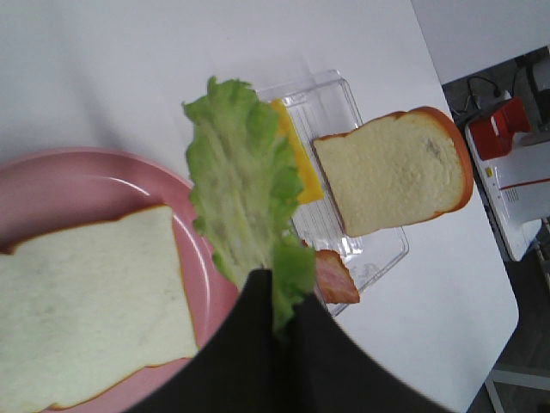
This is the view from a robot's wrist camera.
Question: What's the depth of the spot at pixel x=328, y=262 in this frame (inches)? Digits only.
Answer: 12.3

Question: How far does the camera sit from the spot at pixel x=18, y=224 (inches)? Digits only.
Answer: 10.0

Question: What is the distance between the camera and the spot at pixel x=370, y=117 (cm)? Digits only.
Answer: 50.7

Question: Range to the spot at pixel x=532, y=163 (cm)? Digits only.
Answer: 168.0

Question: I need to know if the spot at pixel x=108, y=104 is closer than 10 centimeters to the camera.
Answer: no

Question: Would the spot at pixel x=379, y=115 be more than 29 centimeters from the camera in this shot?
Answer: yes

